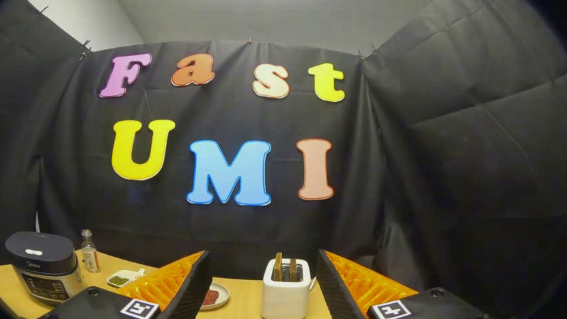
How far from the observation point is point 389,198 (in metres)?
0.940

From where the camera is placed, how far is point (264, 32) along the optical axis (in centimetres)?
266.7

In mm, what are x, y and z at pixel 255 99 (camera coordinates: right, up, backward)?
(-143, 355, -1095)

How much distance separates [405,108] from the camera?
89.7 centimetres

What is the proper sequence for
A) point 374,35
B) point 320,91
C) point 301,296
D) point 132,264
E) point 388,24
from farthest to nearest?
point 374,35 → point 388,24 → point 320,91 → point 132,264 → point 301,296

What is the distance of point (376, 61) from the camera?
1.150 metres

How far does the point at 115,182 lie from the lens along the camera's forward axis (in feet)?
2.709

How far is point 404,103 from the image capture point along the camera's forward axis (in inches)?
35.54

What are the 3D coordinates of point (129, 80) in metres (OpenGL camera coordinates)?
(-0.888, 0.536, -0.968)

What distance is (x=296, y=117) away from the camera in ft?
3.645

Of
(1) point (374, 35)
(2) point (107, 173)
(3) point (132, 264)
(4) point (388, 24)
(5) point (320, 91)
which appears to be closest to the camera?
(3) point (132, 264)

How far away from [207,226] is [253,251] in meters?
0.241

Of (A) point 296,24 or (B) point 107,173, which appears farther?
(A) point 296,24

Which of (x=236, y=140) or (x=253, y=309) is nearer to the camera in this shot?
(x=253, y=309)

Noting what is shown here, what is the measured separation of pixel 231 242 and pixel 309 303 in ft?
1.566

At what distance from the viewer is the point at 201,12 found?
2212 millimetres

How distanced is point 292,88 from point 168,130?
702mm

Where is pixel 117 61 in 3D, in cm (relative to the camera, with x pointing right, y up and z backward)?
(-105.4, 73.3, -97.4)

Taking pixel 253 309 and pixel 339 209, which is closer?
pixel 253 309

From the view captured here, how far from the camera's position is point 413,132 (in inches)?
33.03

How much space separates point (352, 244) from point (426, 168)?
0.535m

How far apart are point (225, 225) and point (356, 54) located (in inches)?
58.14

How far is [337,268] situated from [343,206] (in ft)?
3.174
